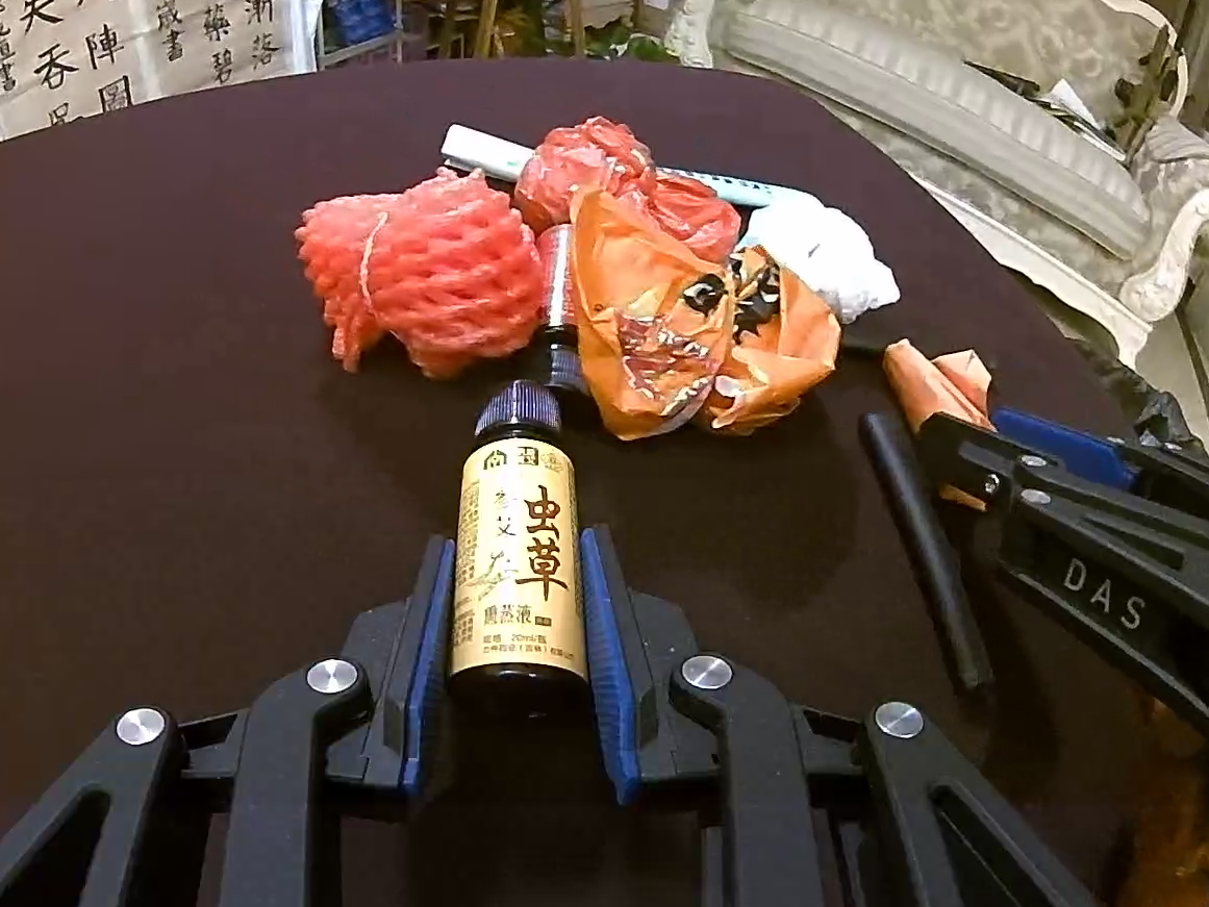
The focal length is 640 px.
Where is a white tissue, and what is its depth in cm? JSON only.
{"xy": [806, 238], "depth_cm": 19.2}
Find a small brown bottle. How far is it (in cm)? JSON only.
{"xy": [517, 614], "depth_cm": 10.0}
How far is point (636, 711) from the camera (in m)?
0.073
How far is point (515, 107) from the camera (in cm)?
32.1
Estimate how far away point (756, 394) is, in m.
0.144
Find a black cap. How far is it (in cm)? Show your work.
Position in the image: (522, 403)
Edges: (483, 409), (557, 405)
Size in the image = √((557 - 483)² + (409 - 405)²) = 74 px
Actual size ≈ 1.6 cm
Distance from the camera = focal length × actual size / size in the image = 640 × 1.6 / 74 = 13.8 cm
